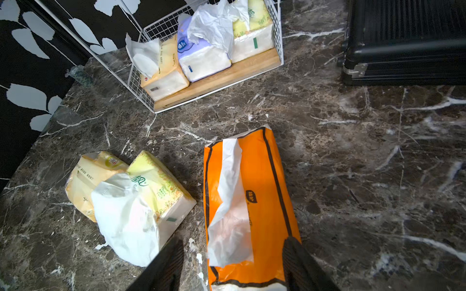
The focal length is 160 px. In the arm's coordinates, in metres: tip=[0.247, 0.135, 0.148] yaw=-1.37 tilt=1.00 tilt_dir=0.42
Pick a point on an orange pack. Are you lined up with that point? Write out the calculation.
Orange pack: pixel (272, 219)
Where the gripper would land if lowered vertically: (251, 243)
Error right in the picture ≈ 0.019 m
Error up in the picture ≈ 0.018 m
Picture right, in the arm's axes = (cos(yaw), sin(yaw)) = (cos(-1.37), sin(-1.37)) = (0.199, -0.980)
Picture up, in the arm's axes = (-sin(yaw), cos(yaw)) = (0.980, 0.199)
Move = error right × picture right + error up × picture up = 0.019 × (0.199, -0.980) + 0.018 × (0.980, 0.199) = (0.021, -0.015) m
New position = tip + move = (0.247, 0.135) + (0.021, -0.015) = (0.268, 0.120) m
Distance to move = √(0.021² + (-0.015)²) = 0.026 m
Lined up (within 0.02 m)? 0.026 ≥ 0.02, so no
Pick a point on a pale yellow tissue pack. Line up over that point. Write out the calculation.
Pale yellow tissue pack: pixel (97, 166)
Where the gripper would land if lowered vertically: (251, 243)
Error right in the picture ≈ -0.283 m
Error up in the picture ≈ 0.114 m
Picture right, in the arm's axes = (cos(yaw), sin(yaw)) = (cos(-1.37), sin(-1.37)) = (0.199, -0.980)
Picture up, in the arm's axes = (-sin(yaw), cos(yaw)) = (0.980, 0.199)
Move = error right × picture right + error up × picture up = -0.283 × (0.199, -0.980) + 0.114 × (0.980, 0.199) = (0.055, 0.300) m
New position = tip + move = (0.247, 0.135) + (0.055, 0.300) = (0.302, 0.435) m
Distance to move = √(0.055² + 0.300²) = 0.305 m
Lined up already (within 0.02 m)? 0.305 ≥ 0.02, so no
